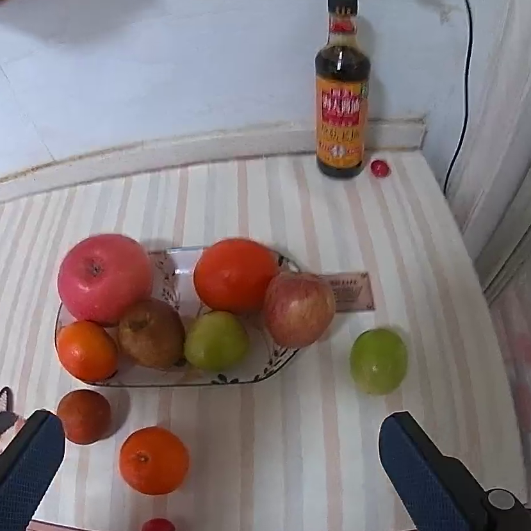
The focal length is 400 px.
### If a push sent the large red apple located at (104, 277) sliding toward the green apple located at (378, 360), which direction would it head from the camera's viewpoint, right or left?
right

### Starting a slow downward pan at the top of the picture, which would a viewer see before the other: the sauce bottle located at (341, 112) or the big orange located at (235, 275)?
the sauce bottle

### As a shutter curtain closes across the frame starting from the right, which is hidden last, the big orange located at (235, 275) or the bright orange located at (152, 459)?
the bright orange

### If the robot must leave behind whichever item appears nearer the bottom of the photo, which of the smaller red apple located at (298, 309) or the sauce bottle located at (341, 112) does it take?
the sauce bottle

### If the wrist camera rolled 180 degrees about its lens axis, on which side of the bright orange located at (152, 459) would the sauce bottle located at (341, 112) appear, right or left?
left

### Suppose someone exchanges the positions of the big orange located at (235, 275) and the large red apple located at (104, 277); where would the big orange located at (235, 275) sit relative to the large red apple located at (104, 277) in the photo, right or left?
left

